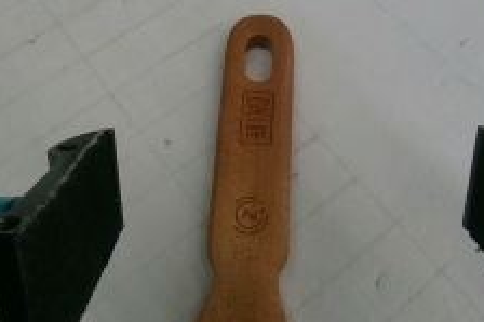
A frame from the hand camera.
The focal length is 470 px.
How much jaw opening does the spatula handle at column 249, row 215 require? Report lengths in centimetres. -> 2.4 cm
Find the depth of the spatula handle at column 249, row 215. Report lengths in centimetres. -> 14.5 cm
